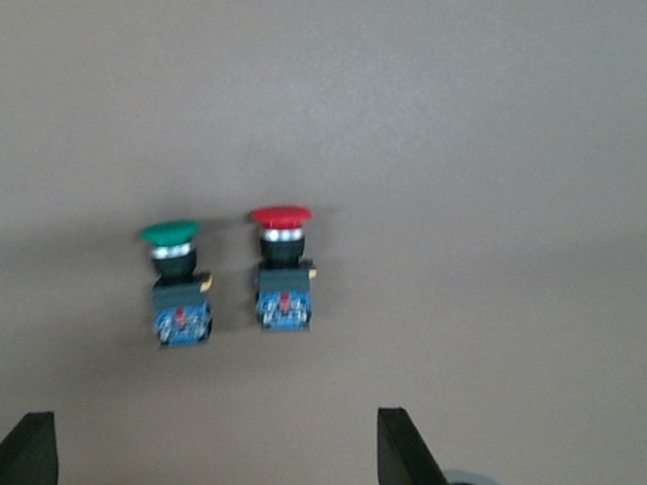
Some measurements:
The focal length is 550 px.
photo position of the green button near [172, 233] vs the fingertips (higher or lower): higher
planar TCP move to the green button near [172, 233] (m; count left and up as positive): (0.04, 0.03)
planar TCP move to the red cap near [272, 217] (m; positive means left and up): (-0.03, 0.04)
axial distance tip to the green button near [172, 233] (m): 0.19
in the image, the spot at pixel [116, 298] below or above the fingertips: above
